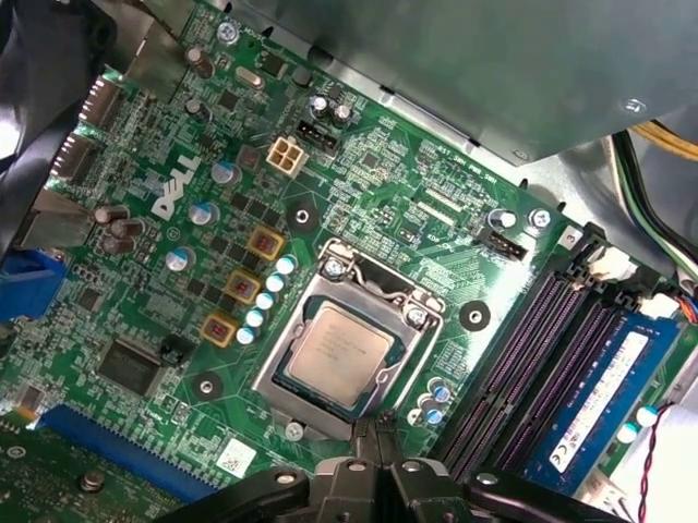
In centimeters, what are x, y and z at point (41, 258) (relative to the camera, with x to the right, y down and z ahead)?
(-11.3, -0.3, 15.6)

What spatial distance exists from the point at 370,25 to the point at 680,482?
0.699 ft

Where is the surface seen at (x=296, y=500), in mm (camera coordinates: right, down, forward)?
(-12, 52, 96)

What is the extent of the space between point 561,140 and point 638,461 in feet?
0.453

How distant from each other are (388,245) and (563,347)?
0.249 feet

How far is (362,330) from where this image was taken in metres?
0.159

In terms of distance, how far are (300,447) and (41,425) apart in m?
0.094

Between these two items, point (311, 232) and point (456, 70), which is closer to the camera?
point (456, 70)

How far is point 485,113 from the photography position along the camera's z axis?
0.454 feet

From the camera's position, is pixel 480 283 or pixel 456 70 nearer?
pixel 456 70

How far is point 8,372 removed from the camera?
165 mm

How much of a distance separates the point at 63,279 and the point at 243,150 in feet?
0.280

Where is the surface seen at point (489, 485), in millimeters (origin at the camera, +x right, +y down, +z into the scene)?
(32, 51, 99)

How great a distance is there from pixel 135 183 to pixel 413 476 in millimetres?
137

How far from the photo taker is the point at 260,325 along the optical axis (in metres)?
0.160

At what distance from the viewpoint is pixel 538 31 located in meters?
0.087

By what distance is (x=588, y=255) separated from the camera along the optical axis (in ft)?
0.489

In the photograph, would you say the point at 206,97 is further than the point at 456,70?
Yes

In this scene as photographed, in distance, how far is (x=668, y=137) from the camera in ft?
0.432

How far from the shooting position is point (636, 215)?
6.10 inches

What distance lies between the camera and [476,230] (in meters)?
0.162
